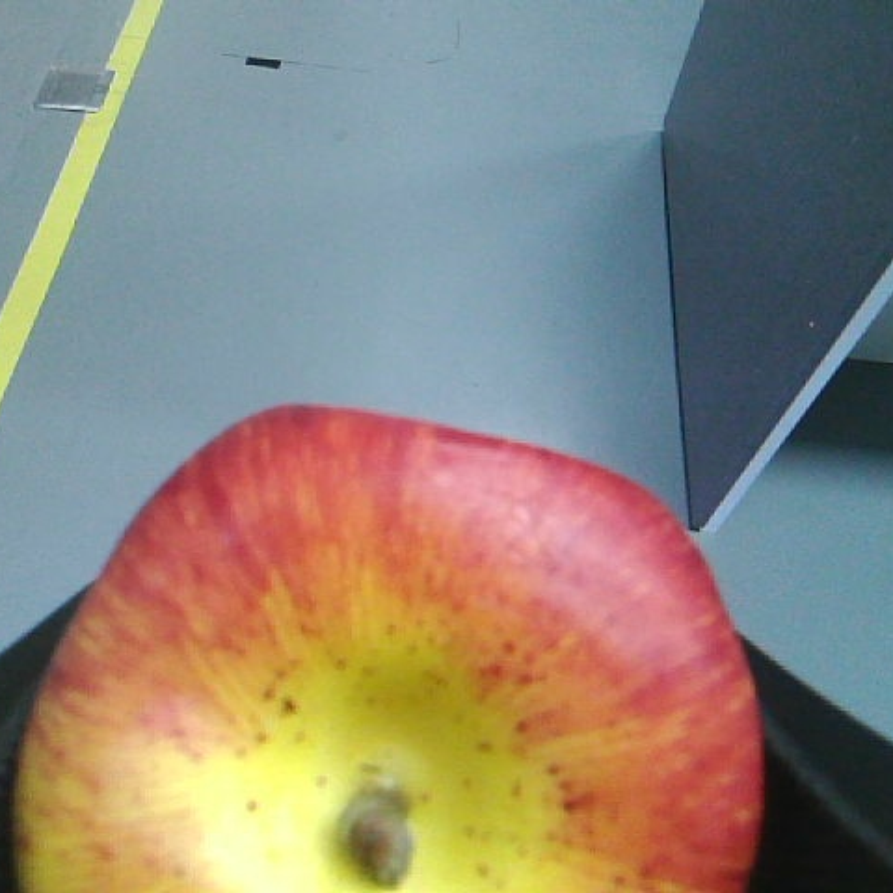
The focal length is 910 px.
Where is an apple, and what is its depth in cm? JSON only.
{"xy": [412, 655], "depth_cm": 8.4}
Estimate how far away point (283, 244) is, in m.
1.447
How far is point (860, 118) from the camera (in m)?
0.838
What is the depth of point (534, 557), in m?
0.086
